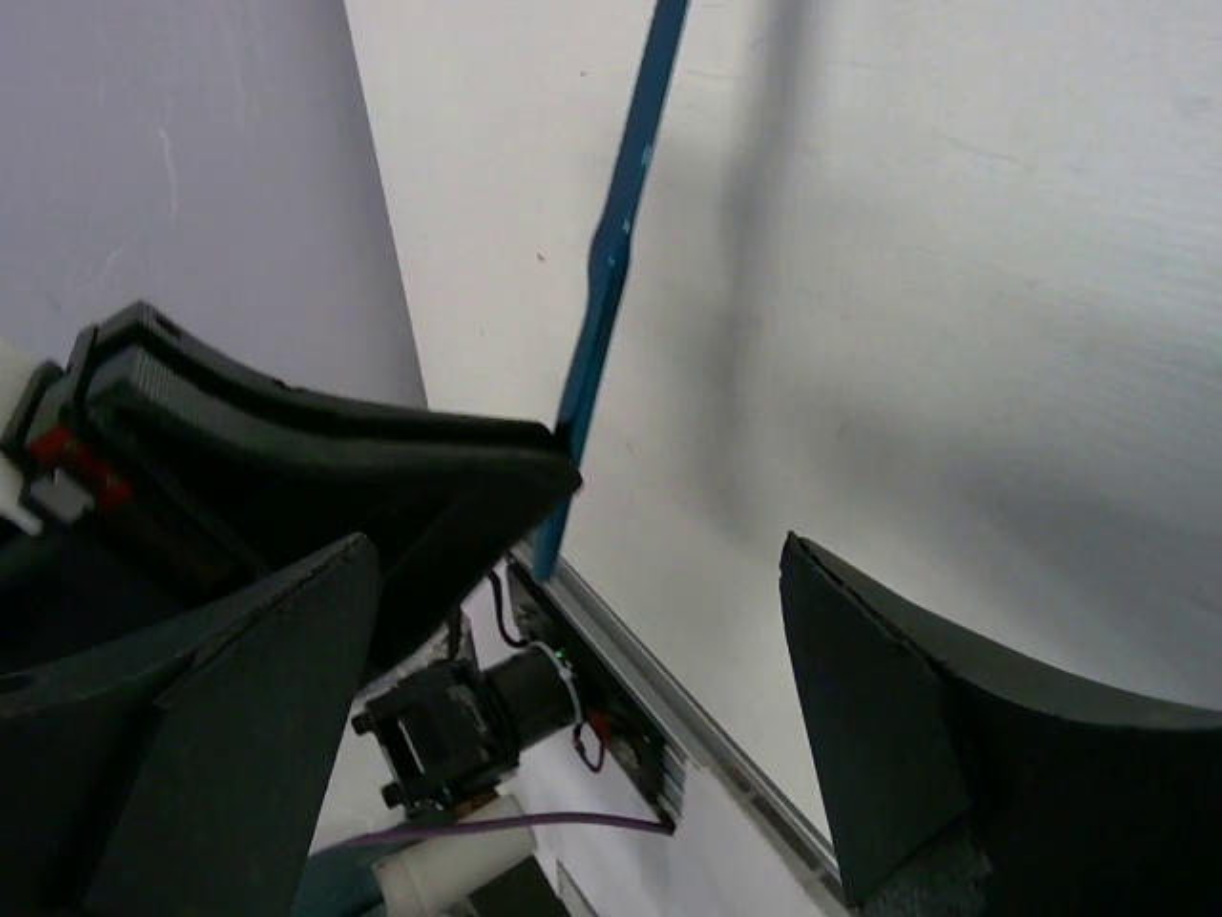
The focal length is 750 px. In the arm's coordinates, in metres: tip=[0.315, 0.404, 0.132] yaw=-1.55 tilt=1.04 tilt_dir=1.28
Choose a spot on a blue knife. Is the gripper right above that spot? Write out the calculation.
Blue knife: pixel (615, 256)
Spot straight below the gripper: (956, 404)
Gap right in the picture ≈ -0.072 m
Gap up in the picture ≈ 0.029 m
Picture right, in the arm's axes = (cos(yaw), sin(yaw)) = (cos(-1.55), sin(-1.55)) = (0.021, -1.000)
Picture up, in the arm's axes = (-sin(yaw), cos(yaw)) = (1.000, 0.021)
Move = gap right × picture right + gap up × picture up = -0.072 × (0.021, -1.000) + 0.029 × (1.000, 0.021) = (0.027, 0.073) m
New position = tip + move = (0.315, 0.404) + (0.027, 0.073) = (0.342, 0.477) m
Length of the move = √(0.027² + 0.073²) = 0.078 m
Lined up (within 0.02 m)? 0.078 ≥ 0.02, so no
